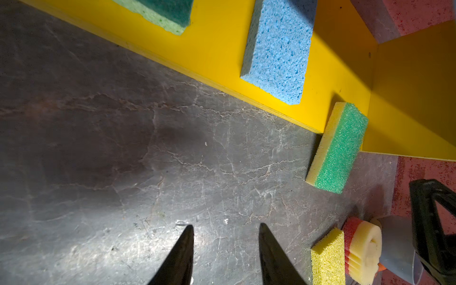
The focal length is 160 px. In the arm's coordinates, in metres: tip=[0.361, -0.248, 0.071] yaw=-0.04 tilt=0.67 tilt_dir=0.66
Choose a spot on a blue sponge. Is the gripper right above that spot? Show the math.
Blue sponge: at (279, 49)
Going straight down, the gripper lands at: (189, 198)
Gap right in the image ≈ 0.082 m
Gap up in the image ≈ 0.130 m
Image right, in the arm's axes = (cos(yaw), sin(yaw)) = (cos(-0.04), sin(-0.04)) = (0.999, -0.040)
Image up, in the arm's axes = (-sin(yaw), cos(yaw)) = (0.040, 0.999)
Move = gap right * image right + gap up * image up = 0.082 * (0.999, -0.040) + 0.130 * (0.040, 0.999) = (0.087, 0.127) m
Target = tip + move = (0.361, -0.248) + (0.087, 0.127) = (0.448, -0.121) m
Distance to move = sqrt(0.087^2 + 0.127^2) = 0.154 m
Lined up (within 0.02 m)? 0.154 >= 0.02, so no
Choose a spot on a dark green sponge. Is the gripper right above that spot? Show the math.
Dark green sponge: at (167, 10)
Going straight down, the gripper lands at: (189, 198)
Gap right in the image ≈ -0.023 m
Gap up in the image ≈ 0.126 m
Image right, in the arm's axes = (cos(yaw), sin(yaw)) = (cos(-0.04), sin(-0.04)) = (0.999, -0.040)
Image up, in the arm's axes = (-sin(yaw), cos(yaw)) = (0.040, 0.999)
Move = gap right * image right + gap up * image up = -0.023 * (0.999, -0.040) + 0.126 * (0.040, 0.999) = (-0.018, 0.127) m
Target = tip + move = (0.361, -0.248) + (-0.018, 0.127) = (0.343, -0.121) m
Distance to move = sqrt((-0.018)^2 + 0.127^2) = 0.128 m
Lined up (within 0.02 m)? 0.128 >= 0.02, so no
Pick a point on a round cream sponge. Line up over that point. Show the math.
Round cream sponge: at (363, 249)
Going straight down, the gripper lands at: (189, 198)
Gap right in the image ≈ 0.287 m
Gap up in the image ≈ -0.131 m
Image right, in the arm's axes = (cos(yaw), sin(yaw)) = (cos(-0.04), sin(-0.04)) = (0.999, -0.040)
Image up, in the arm's axes = (-sin(yaw), cos(yaw)) = (0.040, 0.999)
Move = gap right * image right + gap up * image up = 0.287 * (0.999, -0.040) + (-0.131) * (0.040, 0.999) = (0.281, -0.142) m
Target = tip + move = (0.361, -0.248) + (0.281, -0.142) = (0.642, -0.390) m
Distance to move = sqrt(0.281^2 + (-0.142)^2) = 0.315 m
Already lined up (within 0.02 m)? 0.315 >= 0.02, so no
